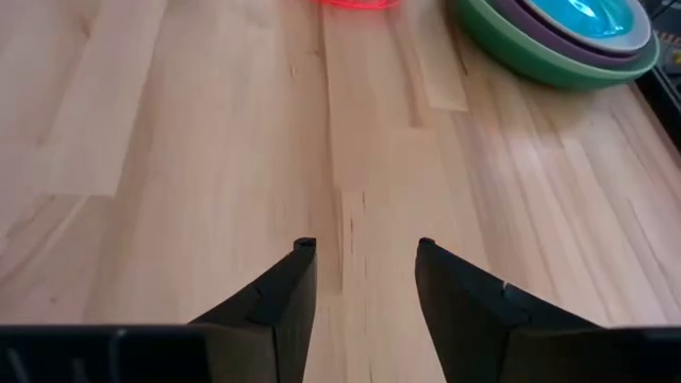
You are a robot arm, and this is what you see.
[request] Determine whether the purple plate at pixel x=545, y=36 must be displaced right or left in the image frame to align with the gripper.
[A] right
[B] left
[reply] [B] left
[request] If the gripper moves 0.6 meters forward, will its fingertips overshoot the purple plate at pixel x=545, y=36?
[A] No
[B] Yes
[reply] [B] Yes
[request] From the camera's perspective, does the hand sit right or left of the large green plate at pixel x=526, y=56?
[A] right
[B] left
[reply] [B] left
